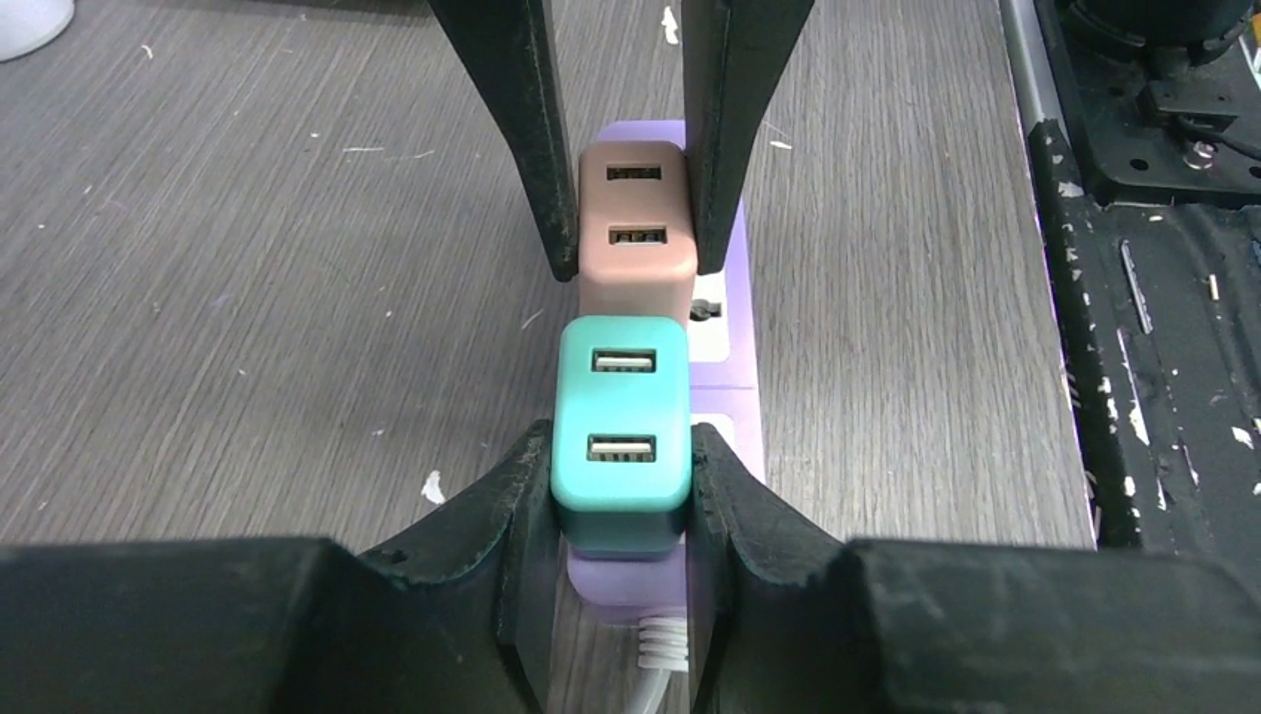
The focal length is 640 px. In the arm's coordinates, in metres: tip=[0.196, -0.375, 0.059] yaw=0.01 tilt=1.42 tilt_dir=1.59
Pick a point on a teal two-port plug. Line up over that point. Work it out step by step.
Teal two-port plug: at (623, 405)
Going straight down, the gripper lands at: (619, 438)
Gap right in the image ≈ 0.004 m
Gap up in the image ≈ -0.007 m, after correcting for the viewing angle (in raw pixels, the point is above the landing spot)
Image right, in the arm's axes = (cos(yaw), sin(yaw)) = (cos(0.01), sin(0.01)) = (1.000, 0.010)
Image up, in the arm's axes = (-sin(yaw), cos(yaw)) = (-0.010, 1.000)
Move = gap right × image right + gap up × image up = 0.004 × (1.000, 0.010) + (-0.007) × (-0.010, 1.000) = (0.004, -0.007) m
New position = tip + move = (0.196, -0.375) + (0.004, -0.007) = (0.200, -0.382) m
Distance to move = √(0.004² + (-0.007)²) = 0.008 m
Already lined up (within 0.02 m)? 0.008 < 0.02, so yes
